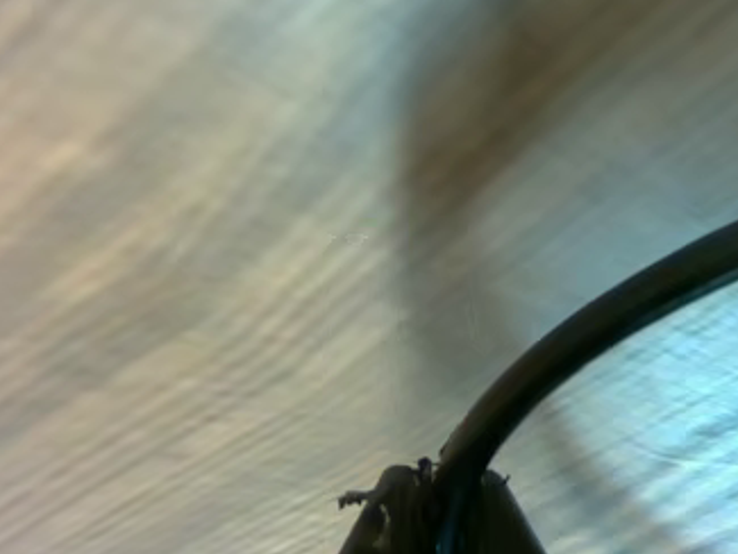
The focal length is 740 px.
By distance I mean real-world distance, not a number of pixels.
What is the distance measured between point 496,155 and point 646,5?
1.27 inches

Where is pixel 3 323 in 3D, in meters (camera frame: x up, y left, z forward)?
(-0.010, 0.077, 0.167)

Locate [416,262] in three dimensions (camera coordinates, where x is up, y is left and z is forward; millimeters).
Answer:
(3, -9, 131)

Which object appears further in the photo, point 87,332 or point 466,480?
point 87,332

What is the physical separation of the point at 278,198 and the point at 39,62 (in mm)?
48

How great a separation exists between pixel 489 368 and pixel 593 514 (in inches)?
1.55

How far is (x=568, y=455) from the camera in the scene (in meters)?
0.141

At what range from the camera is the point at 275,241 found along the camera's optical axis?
0.138 metres

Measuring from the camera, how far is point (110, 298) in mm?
156

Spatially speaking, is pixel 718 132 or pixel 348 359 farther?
pixel 348 359

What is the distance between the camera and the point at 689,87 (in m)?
0.104

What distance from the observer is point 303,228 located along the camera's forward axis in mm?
135

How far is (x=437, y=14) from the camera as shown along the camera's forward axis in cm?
11.0

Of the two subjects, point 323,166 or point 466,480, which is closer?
point 466,480

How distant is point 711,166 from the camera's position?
0.108 m

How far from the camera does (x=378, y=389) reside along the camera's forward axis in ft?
0.482

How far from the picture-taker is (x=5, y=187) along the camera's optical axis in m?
0.150

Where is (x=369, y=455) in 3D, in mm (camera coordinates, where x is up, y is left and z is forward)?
(-37, -1, 156)

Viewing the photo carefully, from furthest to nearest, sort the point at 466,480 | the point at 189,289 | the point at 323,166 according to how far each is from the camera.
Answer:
the point at 189,289 → the point at 323,166 → the point at 466,480

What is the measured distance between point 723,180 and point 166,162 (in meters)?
0.096

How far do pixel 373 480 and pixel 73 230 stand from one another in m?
0.078

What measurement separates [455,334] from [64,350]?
0.280 feet

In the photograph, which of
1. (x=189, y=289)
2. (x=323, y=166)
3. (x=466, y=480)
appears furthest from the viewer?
(x=189, y=289)
